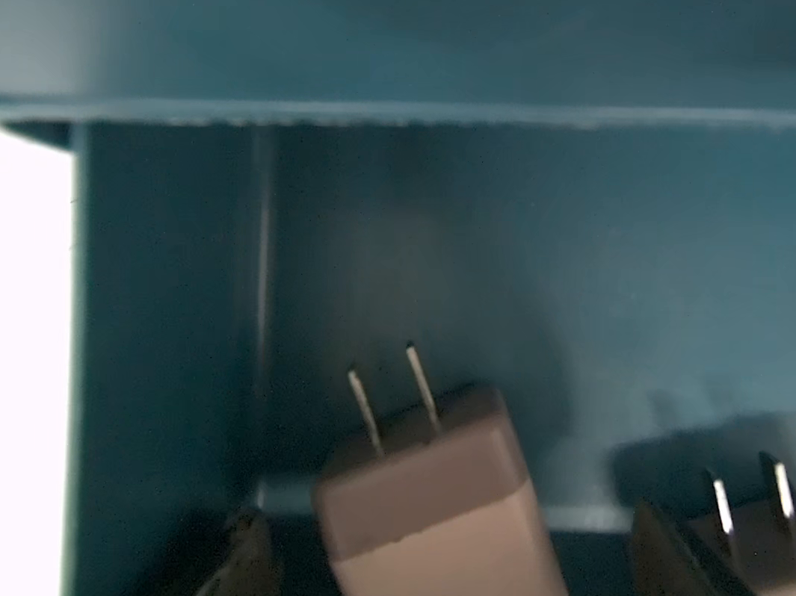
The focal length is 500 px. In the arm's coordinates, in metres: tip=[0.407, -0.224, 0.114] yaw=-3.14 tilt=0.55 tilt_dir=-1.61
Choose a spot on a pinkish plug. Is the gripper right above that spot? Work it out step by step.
Pinkish plug: pixel (439, 553)
Spot straight below the gripper: (438, 524)
Error right in the image ≈ 0.000 m
Error up in the image ≈ -0.005 m
Image right, in the arm's axes = (cos(yaw), sin(yaw)) = (cos(-3.14), sin(-3.14)) = (-1.000, -0.002)
Image up, in the arm's axes = (-sin(yaw), cos(yaw)) = (0.002, -1.000)
Move = error right × image right + error up × image up = 0.000 × (-1.000, -0.002) + (-0.005) × (0.002, -1.000) = (0.000, 0.005) m
New position = tip + move = (0.407, -0.224) + (0.000, 0.005) = (0.407, -0.219) m
Distance to move = √(0.000² + 0.005²) = 0.005 m
Lined up (within 0.02 m)? 0.005 < 0.02, so yes
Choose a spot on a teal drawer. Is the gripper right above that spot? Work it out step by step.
Teal drawer: pixel (633, 295)
Spot straight below the gripper: (438, 524)
Error right in the image ≈ 0.048 m
Error up in the image ≈ 0.040 m
Image right, in the arm's axes = (cos(yaw), sin(yaw)) = (cos(-3.14), sin(-3.14)) = (-1.000, -0.002)
Image up, in the arm's axes = (-sin(yaw), cos(yaw)) = (0.002, -1.000)
Move = error right × image right + error up × image up = 0.048 × (-1.000, -0.002) + 0.040 × (0.002, -1.000) = (-0.048, -0.040) m
New position = tip + move = (0.407, -0.224) + (-0.048, -0.040) = (0.359, -0.264) m
Distance to move = √((-0.048)² + (-0.040)²) = 0.062 m
Lined up (within 0.02 m)? 0.062 ≥ 0.02, so no
